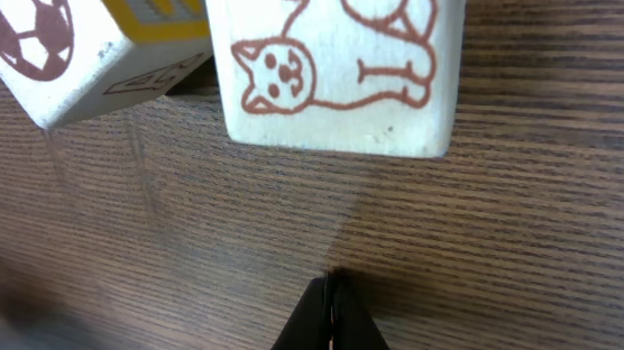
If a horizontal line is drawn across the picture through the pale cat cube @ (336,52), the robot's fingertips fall below it.
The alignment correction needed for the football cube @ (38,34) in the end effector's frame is 4.6 cm left and 6.6 cm up.
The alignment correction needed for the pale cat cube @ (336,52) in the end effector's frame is 0.1 cm right and 6.5 cm up.
